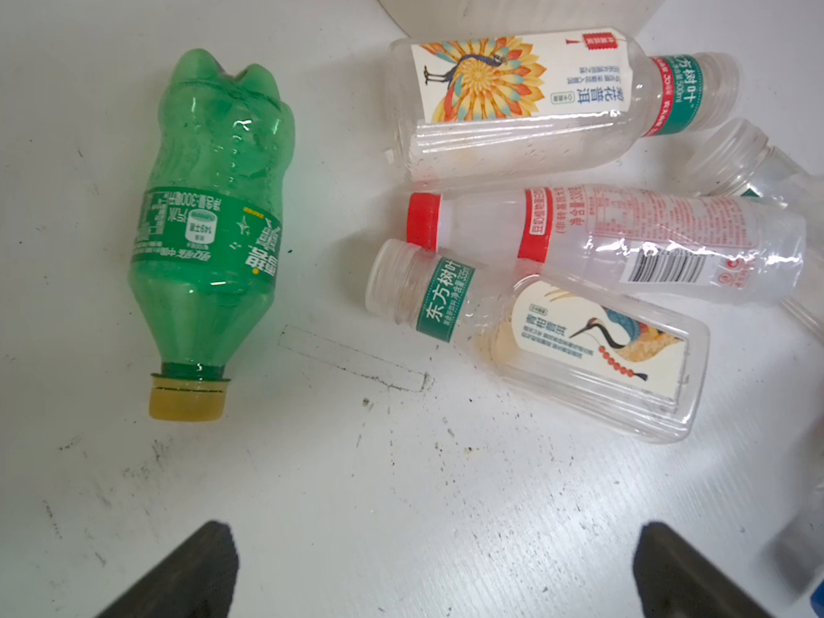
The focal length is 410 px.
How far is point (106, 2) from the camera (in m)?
0.248
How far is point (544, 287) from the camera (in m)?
0.191
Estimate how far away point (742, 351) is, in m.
0.260
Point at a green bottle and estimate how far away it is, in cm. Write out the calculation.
Pixel: (211, 216)
Opposite edges: (178, 420), (236, 76)
Apparent span = √((236 - 178)² + (420 - 76)²) = 349 px
Real span ≈ 15.2 cm
Distance = focal length · real span / apparent span = 410 · 15.2 / 349 = 17.9 cm
